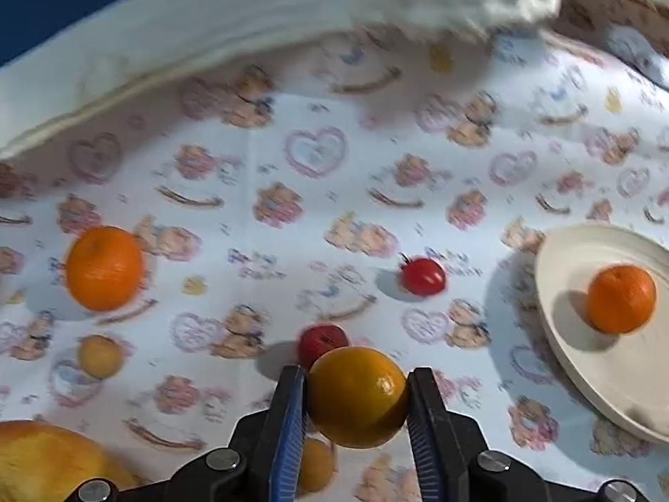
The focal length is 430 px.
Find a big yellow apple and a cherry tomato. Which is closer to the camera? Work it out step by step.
Big yellow apple: at (19, 491), depth ≈ 9.0 cm
Cherry tomato: at (421, 276), depth ≈ 25.4 cm
Depths: 9.0 < 25.4
Closer: big yellow apple
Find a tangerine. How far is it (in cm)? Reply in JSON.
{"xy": [619, 297], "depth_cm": 22.6}
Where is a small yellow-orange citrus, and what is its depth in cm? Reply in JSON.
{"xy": [357, 398], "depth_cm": 10.4}
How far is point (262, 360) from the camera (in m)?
0.218
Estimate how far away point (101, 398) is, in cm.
18.6
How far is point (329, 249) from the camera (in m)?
0.283
